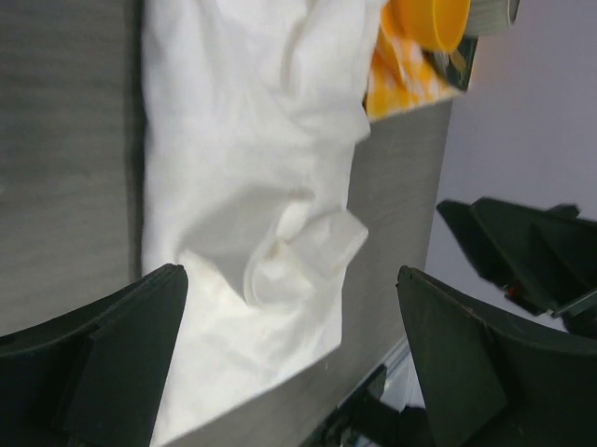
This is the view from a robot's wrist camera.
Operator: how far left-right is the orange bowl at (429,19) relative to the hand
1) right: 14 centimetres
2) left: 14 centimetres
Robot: 1)
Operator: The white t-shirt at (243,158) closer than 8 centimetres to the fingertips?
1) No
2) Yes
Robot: 1)
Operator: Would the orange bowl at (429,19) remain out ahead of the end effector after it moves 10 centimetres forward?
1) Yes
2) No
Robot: 1)
